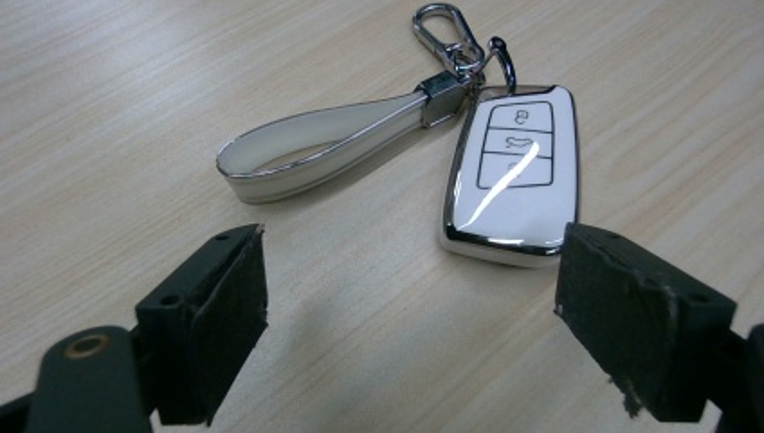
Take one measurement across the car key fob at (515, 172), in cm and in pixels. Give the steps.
Actual size: about 3.8 cm
Edge pixels: (452, 164), (577, 181)
Apparent size = sqrt((577 - 452)^2 + (181 - 164)^2) = 126 px
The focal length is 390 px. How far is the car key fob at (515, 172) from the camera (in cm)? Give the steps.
Depth = focal length * actual size / apparent size = 390 * 3.8 / 126 = 11.8 cm
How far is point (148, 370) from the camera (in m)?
0.062
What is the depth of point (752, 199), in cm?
13.0
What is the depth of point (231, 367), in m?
0.075
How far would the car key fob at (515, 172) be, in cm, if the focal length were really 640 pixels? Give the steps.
Depth = focal length * actual size / apparent size = 640 * 3.8 / 126 = 19.3 cm
